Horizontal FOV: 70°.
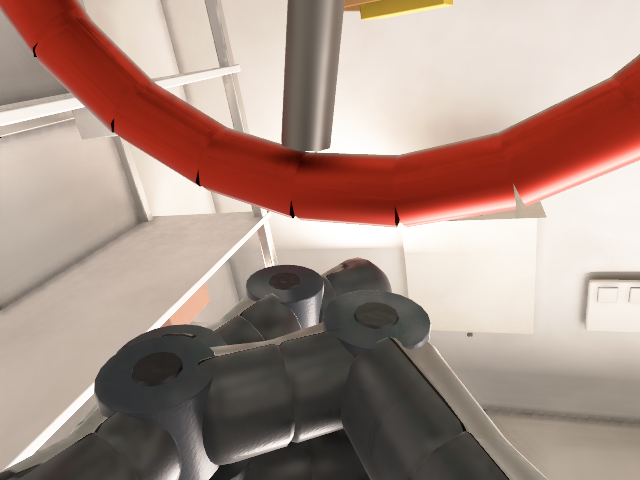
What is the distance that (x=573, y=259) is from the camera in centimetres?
167.9

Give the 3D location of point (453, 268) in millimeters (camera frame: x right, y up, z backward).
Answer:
(523, -112, -1777)

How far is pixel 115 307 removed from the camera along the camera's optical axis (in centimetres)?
101.9

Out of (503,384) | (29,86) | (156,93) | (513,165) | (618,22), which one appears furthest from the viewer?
(503,384)

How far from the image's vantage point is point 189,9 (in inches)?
66.52

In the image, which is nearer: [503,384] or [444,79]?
[444,79]

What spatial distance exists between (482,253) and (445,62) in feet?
2.305

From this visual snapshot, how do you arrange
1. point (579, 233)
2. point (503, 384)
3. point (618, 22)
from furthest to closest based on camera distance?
point (503, 384) → point (579, 233) → point (618, 22)

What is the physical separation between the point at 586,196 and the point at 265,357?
5.850ft

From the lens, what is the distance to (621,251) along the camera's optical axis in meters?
1.620

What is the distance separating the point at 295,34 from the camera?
0.121 meters

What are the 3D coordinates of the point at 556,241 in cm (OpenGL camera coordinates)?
(87.0, -0.6, -166.9)

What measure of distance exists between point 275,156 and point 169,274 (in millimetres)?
1069

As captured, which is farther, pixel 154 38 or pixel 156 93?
pixel 154 38

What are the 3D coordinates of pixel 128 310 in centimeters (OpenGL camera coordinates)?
(-42.0, -15.5, -99.7)

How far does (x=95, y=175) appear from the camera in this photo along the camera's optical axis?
54.80 inches

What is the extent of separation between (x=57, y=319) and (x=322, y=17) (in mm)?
1092

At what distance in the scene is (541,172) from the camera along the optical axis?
115 millimetres

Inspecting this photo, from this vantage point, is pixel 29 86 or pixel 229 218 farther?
pixel 229 218

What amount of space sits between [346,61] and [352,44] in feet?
0.194

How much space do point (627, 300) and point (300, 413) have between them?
1942mm

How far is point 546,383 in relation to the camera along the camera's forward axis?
6.341ft

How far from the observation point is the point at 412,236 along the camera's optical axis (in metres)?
1.769
